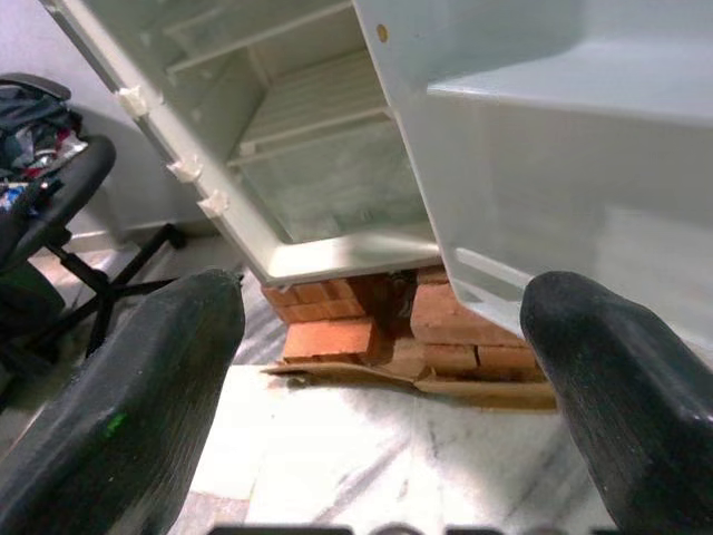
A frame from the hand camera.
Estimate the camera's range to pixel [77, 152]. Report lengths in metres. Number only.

1.104

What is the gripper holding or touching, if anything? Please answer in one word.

Nothing

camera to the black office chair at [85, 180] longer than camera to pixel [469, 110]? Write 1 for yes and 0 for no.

1

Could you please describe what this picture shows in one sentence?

An open, empty-looking white refrigerator is raised on reddish bricks over a marble floor, with a black chair piled with items to the left and two dark gripper fingers in the foreground.

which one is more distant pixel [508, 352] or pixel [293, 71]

pixel [293, 71]

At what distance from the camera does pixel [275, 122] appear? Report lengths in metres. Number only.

0.774

